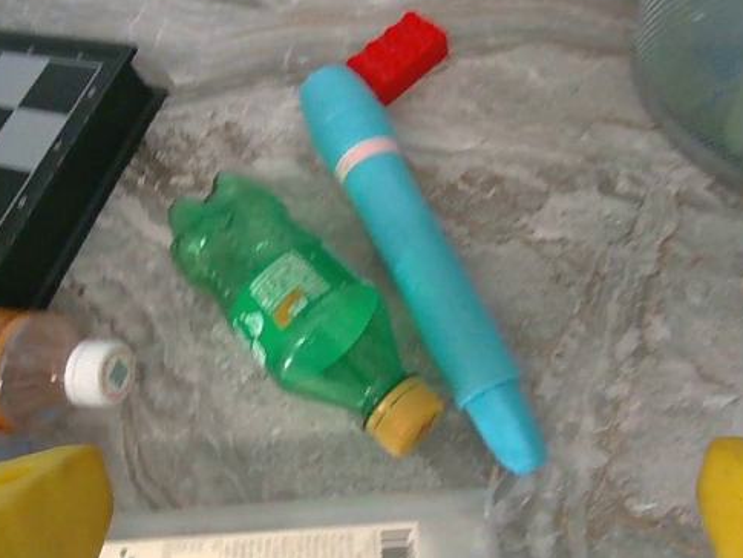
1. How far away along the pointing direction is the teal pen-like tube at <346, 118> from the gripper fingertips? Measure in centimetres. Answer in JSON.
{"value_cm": 24.5}
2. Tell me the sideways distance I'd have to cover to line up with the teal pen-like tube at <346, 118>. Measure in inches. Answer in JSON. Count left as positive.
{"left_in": 1.1}
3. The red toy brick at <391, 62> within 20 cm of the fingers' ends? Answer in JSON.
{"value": false}
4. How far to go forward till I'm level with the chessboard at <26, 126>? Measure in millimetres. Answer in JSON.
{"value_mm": 282}
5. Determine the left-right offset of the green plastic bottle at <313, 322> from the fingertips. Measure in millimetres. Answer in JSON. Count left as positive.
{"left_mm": 36}
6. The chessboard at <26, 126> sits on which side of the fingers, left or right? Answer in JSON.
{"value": "left"}
